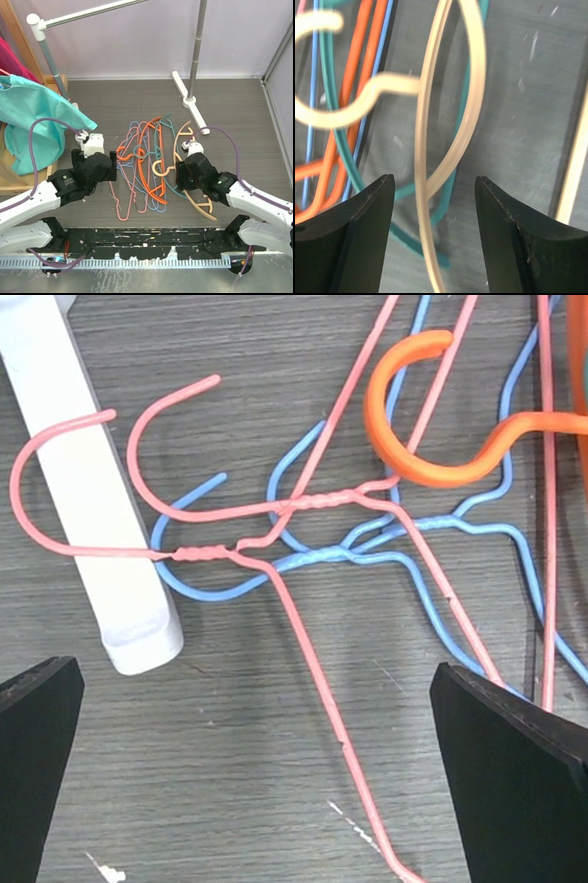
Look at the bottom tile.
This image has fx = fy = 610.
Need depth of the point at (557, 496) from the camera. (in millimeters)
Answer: I'd say 268 millimeters.
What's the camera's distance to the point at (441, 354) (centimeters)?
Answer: Looks like 27.1 centimeters.
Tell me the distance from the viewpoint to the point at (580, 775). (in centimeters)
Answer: The depth is 8.1 centimeters.
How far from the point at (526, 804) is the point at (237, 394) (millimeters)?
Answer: About 218 millimeters.
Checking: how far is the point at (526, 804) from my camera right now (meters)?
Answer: The point at (526, 804) sits about 0.096 meters away.
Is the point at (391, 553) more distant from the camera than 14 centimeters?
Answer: Yes.
